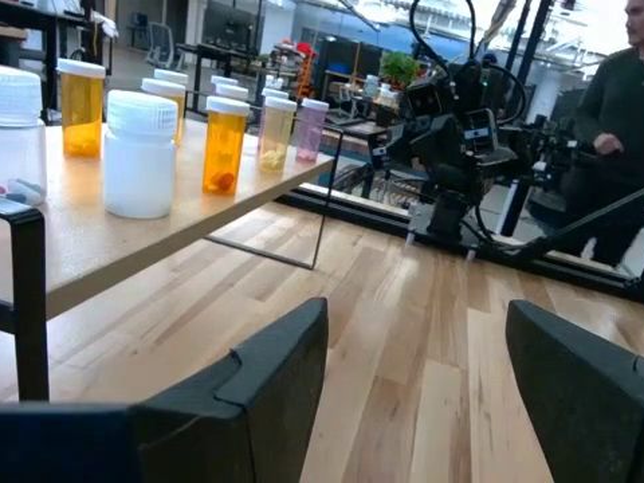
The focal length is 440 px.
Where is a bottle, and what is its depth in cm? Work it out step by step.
Position in the image: (140, 113)
Edge pixels: (136, 218), (143, 95)
Size in the image = √((143 - 136)² + (218 - 95)²) = 123 px
Physical size ≈ 6.3 cm
Depth = focal length · physical size / size in the image = 440 · 6.3 / 123 = 22.5 cm
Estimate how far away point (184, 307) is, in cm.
41.7
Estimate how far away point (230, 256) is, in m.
0.54
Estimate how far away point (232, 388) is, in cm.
6.2
